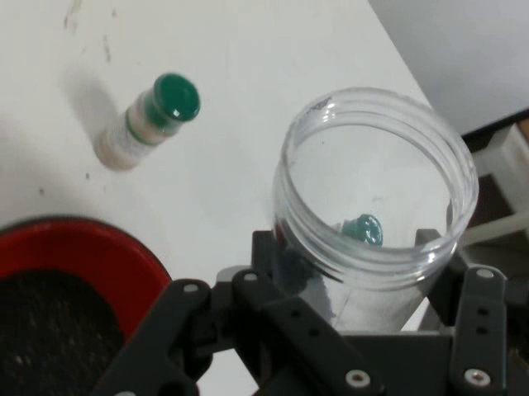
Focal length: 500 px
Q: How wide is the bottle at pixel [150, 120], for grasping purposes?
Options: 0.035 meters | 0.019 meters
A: 0.035 meters
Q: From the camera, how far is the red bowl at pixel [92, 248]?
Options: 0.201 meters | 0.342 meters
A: 0.342 meters
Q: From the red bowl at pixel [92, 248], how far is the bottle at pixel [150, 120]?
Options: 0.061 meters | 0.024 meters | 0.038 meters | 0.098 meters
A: 0.098 meters
